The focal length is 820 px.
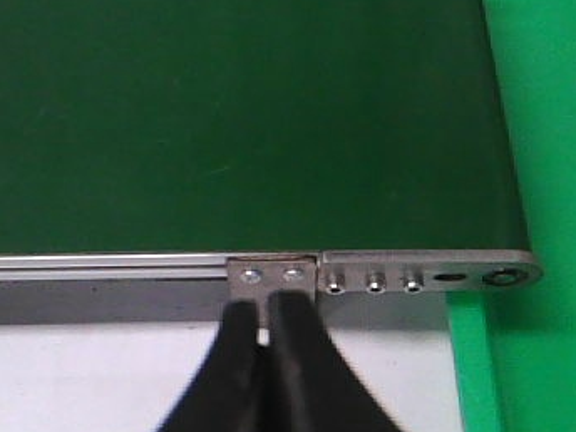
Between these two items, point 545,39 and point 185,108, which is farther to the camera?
point 545,39

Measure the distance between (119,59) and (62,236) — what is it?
8.2 cm

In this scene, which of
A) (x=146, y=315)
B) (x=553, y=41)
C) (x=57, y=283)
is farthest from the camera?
(x=553, y=41)

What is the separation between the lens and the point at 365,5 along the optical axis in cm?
35.2

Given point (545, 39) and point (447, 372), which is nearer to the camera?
point (447, 372)

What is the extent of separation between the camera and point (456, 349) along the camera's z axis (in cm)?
32.9

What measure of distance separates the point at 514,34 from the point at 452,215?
0.165 metres

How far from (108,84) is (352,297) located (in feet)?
0.459

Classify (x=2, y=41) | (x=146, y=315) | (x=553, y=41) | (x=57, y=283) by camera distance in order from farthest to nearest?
(x=553, y=41) > (x=146, y=315) > (x=2, y=41) > (x=57, y=283)

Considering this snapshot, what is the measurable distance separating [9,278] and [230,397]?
0.776ft

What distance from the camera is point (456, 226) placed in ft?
1.001

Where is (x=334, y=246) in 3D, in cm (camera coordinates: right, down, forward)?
(1.7, 1.1, 30.2)

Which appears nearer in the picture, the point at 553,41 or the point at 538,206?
the point at 538,206

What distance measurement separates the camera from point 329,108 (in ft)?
1.079

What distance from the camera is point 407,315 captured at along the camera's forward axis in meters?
0.364

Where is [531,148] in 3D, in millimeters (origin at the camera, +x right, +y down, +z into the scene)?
(116, -33, 398)

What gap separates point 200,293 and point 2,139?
106mm

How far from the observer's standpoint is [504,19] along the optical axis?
1.422ft

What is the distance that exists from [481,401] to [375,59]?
13.9cm

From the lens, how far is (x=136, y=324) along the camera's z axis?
362 mm

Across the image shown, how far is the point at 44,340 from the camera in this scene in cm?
35.7

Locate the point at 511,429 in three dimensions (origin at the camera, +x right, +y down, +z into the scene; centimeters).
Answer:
(8.8, 8.4, 34.2)

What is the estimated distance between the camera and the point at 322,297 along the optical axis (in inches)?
14.45
